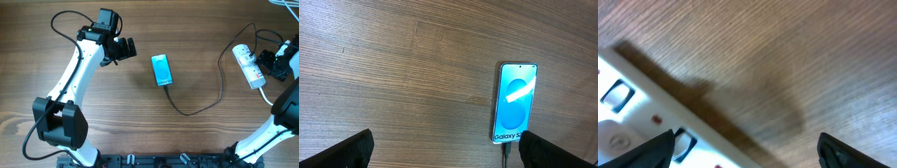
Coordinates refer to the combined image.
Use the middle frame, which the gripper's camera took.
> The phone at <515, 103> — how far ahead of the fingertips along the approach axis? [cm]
~15.2cm
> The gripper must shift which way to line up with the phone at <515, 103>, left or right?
right
